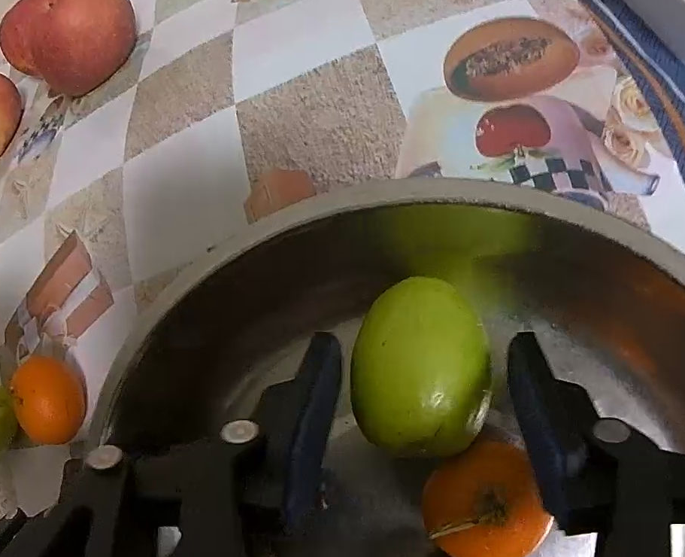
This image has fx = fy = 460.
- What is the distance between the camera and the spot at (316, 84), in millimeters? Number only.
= 177
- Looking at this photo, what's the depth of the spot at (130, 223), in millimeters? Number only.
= 195
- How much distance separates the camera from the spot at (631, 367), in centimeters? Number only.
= 11.6
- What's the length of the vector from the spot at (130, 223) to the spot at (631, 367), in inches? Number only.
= 8.1
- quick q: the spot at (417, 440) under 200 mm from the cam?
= yes
